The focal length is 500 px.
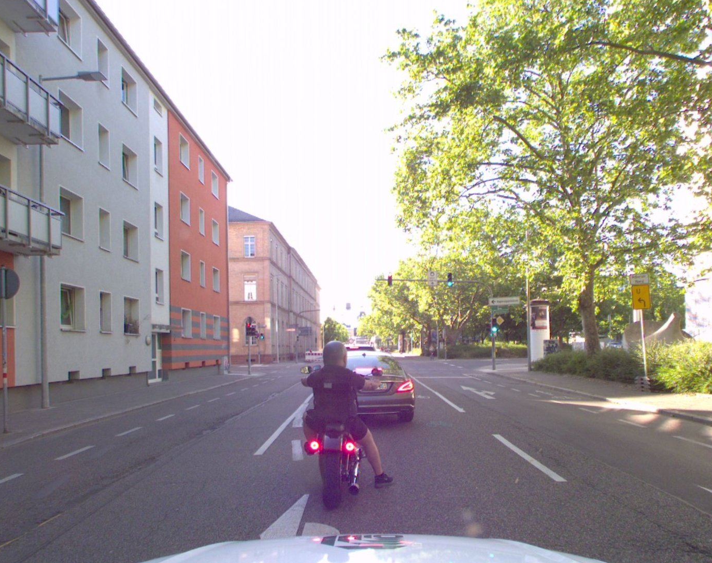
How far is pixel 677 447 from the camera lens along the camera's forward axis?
7249 mm

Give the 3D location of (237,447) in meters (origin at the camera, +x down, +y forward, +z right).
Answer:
(2.58, 7.64, -1.87)

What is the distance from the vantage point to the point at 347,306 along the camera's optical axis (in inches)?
2059

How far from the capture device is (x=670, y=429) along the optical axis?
8860 millimetres

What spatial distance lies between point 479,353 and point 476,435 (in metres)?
45.1

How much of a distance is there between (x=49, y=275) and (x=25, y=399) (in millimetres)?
3372

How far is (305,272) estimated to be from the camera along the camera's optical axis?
76.7 m

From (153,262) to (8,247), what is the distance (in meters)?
9.20

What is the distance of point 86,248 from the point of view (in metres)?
15.8

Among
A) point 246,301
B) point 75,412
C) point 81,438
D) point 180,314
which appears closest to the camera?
point 81,438

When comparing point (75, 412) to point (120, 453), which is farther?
point (75, 412)

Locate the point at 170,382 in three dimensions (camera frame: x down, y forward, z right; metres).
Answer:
(4.51, 22.15, -8.35)

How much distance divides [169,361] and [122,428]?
12446 millimetres

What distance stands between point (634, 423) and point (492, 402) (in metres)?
4.12

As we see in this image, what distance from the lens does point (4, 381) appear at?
11.7 meters

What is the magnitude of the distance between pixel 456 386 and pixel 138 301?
1246 cm

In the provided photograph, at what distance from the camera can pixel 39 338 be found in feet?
43.0

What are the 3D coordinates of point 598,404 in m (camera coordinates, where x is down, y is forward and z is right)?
(3.16, 12.75, 6.30)

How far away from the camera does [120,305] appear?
17769mm

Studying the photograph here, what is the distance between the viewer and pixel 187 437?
28.9ft

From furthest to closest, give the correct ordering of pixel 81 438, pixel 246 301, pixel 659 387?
pixel 246 301
pixel 659 387
pixel 81 438

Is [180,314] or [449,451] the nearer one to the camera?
[449,451]

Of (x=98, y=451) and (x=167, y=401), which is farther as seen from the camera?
(x=167, y=401)
